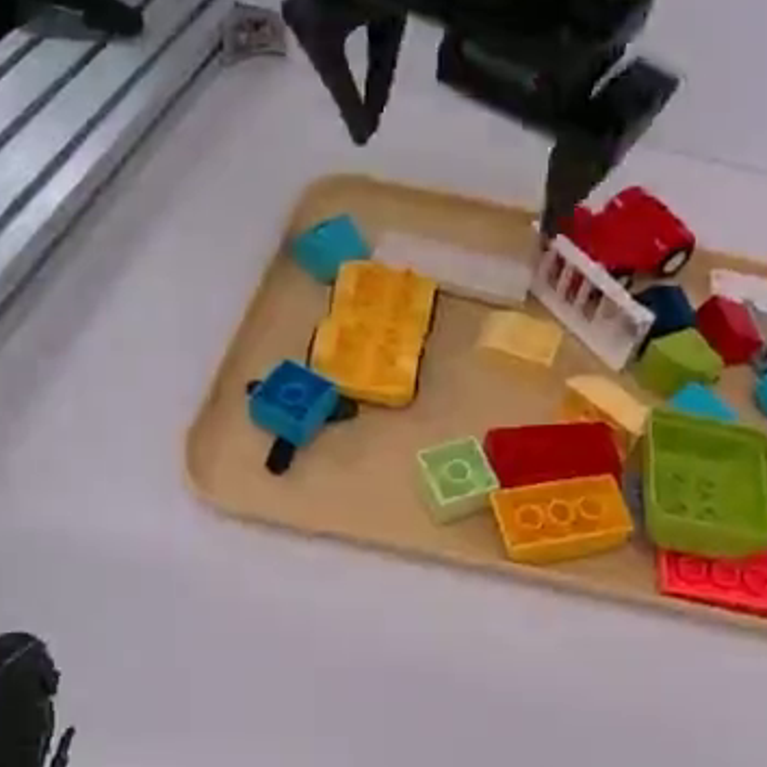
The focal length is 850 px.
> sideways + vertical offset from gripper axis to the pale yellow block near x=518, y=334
Right 3.3 centimetres; down 12.3 centimetres
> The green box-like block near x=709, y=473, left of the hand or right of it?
Right
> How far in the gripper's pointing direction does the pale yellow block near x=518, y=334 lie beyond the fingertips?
Roughly 37.4 centimetres
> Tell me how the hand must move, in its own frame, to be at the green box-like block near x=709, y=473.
Right 12.8 centimetres; down 16.6 centimetres; forward 29.7 centimetres
